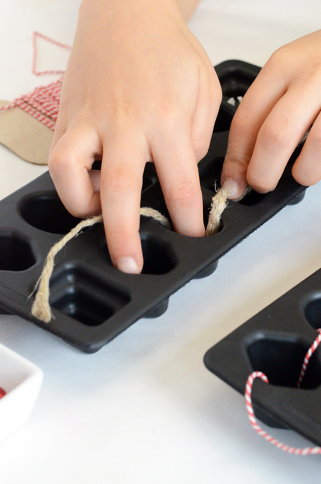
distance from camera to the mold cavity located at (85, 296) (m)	0.360
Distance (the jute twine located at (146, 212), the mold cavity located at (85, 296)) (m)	0.045
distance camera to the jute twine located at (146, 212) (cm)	37.7
